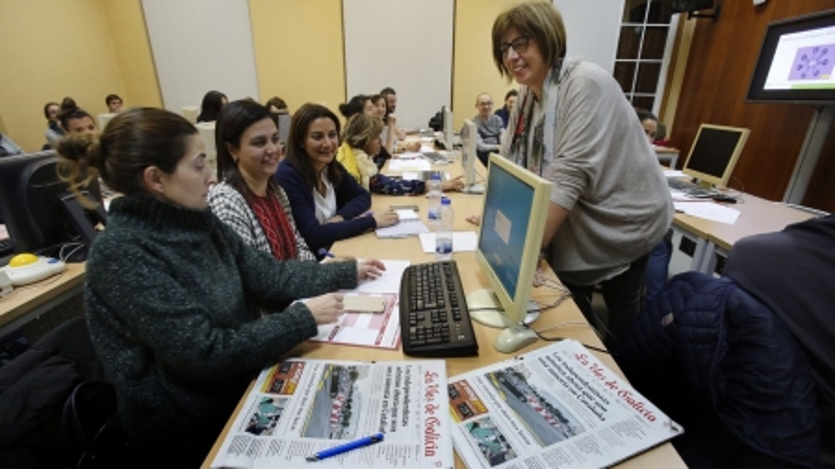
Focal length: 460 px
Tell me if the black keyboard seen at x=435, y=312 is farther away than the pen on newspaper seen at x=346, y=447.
yes

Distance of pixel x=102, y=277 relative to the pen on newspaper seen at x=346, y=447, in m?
0.569 m

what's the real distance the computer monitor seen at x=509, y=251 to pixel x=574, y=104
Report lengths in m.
0.497 m

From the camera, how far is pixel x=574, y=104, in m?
1.237 m

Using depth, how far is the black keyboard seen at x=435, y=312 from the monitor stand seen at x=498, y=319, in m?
0.156 m

